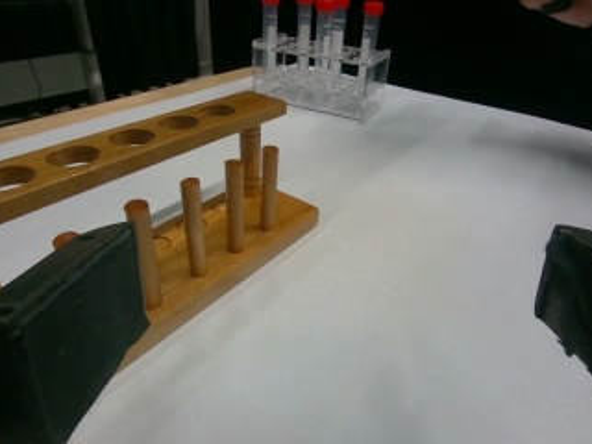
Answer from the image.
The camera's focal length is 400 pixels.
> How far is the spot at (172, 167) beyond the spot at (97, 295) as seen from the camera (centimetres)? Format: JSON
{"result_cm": 29.3}
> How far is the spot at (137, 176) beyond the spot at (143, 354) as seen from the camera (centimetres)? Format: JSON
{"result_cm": 14.8}
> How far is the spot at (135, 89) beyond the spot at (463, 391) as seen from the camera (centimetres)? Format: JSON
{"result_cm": 220.0}
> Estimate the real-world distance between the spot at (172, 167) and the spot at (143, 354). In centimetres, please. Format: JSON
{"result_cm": 20.5}
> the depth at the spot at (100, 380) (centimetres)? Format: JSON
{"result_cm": 7.3}
